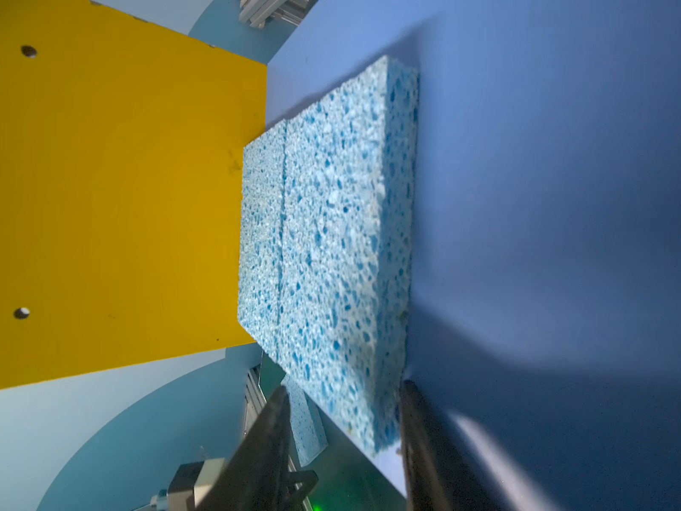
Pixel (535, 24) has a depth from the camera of 6 centimeters.
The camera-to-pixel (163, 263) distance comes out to 19 centimeters.
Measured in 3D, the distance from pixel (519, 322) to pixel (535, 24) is 6 centimeters.
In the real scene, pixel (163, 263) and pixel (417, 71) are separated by 18 centimeters, point to point.
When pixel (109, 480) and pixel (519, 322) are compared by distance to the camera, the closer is pixel (519, 322).
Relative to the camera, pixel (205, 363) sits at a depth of 66 centimeters.
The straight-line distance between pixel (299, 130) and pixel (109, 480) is 85 centimeters.
